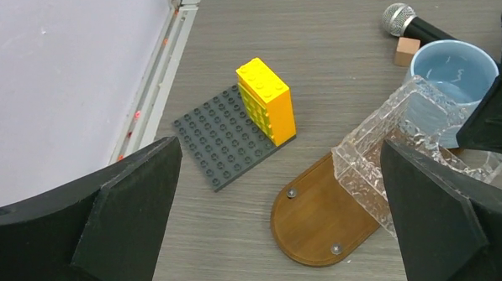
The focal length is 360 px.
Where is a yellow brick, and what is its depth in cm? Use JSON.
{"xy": [267, 100], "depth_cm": 39.8}
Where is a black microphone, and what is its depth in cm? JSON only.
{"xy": [413, 26], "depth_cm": 53.4}
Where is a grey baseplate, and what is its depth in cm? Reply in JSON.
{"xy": [219, 139], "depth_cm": 48.7}
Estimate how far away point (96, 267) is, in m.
0.084
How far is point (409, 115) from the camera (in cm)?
31.9
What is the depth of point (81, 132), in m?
0.492
